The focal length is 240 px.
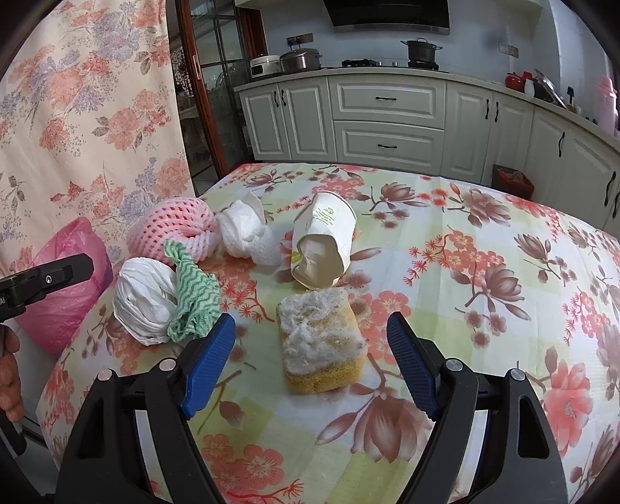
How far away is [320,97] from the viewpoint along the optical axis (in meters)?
1.338

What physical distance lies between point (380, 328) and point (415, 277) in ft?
0.196

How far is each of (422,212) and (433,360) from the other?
21.7cm

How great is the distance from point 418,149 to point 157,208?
152.2 centimetres

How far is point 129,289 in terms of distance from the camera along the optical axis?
0.141 meters

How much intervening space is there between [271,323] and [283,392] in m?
0.057

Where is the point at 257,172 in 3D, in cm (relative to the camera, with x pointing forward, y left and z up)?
(40.6, 9.8, 15.1)

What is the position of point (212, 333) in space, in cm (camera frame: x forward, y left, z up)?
(9.5, 4.3, -3.4)

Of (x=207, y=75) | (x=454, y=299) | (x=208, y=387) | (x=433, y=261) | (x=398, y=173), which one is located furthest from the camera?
(x=207, y=75)

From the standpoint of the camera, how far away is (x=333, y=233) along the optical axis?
0.181 metres

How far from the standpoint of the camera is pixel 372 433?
111 mm

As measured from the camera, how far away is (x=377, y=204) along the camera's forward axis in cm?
27.9

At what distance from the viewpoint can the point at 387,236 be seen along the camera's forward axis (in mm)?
234

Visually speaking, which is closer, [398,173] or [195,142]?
[398,173]

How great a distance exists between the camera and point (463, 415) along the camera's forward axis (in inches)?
1.82

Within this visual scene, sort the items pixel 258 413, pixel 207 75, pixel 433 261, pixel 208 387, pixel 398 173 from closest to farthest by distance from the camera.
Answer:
pixel 208 387, pixel 258 413, pixel 433 261, pixel 398 173, pixel 207 75

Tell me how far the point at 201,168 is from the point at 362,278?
2295mm

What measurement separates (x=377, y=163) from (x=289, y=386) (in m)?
1.616

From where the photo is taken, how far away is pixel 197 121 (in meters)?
1.634

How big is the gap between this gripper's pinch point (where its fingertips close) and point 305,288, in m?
0.073

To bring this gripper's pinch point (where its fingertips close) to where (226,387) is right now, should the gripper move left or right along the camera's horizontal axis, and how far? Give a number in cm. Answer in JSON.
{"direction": "left", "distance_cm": 6.2}

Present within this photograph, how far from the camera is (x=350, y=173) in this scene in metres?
0.347

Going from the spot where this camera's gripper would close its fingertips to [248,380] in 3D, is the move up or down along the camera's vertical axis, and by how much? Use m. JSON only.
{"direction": "down", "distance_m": 0.051}

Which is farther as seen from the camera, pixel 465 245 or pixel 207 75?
pixel 207 75

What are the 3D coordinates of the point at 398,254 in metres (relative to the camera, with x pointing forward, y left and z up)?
(0.214, -0.081, 0.002)

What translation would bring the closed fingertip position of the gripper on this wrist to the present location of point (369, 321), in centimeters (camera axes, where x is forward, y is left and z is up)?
(4.0, -4.2, -1.2)

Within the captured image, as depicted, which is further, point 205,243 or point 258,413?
point 205,243
